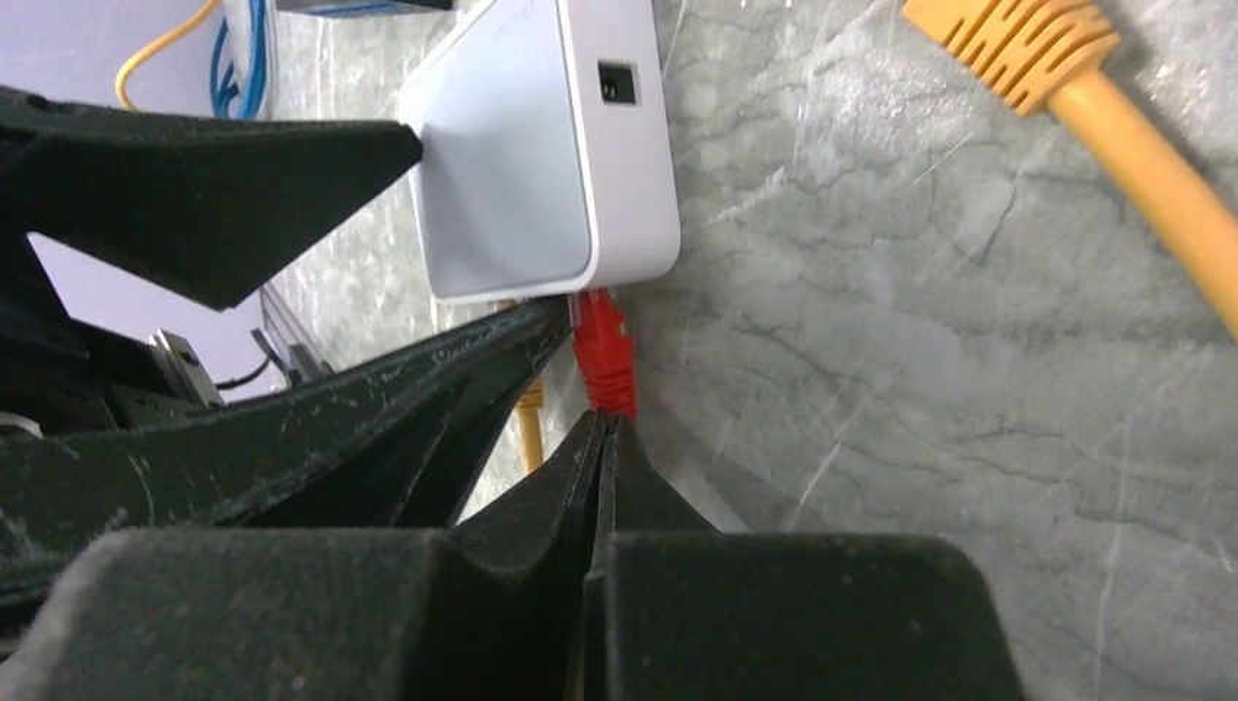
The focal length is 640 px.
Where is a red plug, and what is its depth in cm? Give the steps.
Location: (603, 343)
Edge pixels: (576, 356), (633, 354)
Size in pixels = sqrt((633 - 576)^2 + (356 - 354)^2) = 57 px
Actual size ≈ 1.4 cm
Depth = focal length * actual size / size in pixels = 640 * 1.4 / 57 = 15.7 cm
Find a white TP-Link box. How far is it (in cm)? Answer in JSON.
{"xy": [530, 98], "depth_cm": 13.7}
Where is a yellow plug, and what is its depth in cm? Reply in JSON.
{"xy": [1034, 44], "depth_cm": 7.1}
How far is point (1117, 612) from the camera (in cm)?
8.3
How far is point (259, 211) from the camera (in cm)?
17.0
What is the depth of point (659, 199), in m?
0.132
